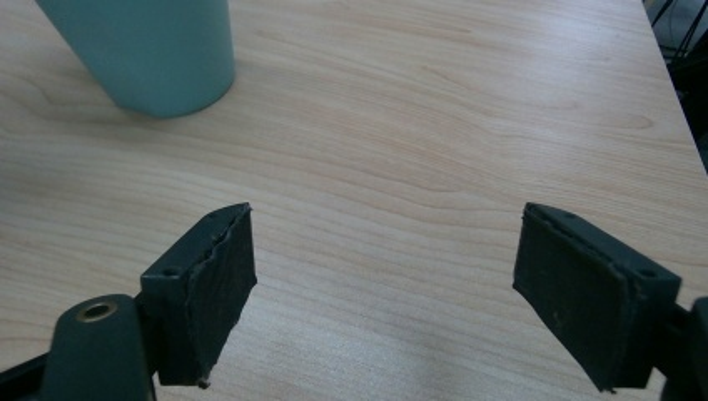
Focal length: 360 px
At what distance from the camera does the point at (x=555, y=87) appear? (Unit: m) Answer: That's 0.229 metres.
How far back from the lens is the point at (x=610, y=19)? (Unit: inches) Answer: Maybe 11.2 inches.
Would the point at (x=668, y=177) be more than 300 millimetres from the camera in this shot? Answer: no
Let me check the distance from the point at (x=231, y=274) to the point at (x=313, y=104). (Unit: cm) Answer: 14.5 centimetres or so.
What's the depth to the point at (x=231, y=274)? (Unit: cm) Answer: That's 8.2 centimetres.
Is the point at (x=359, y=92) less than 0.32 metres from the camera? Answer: yes
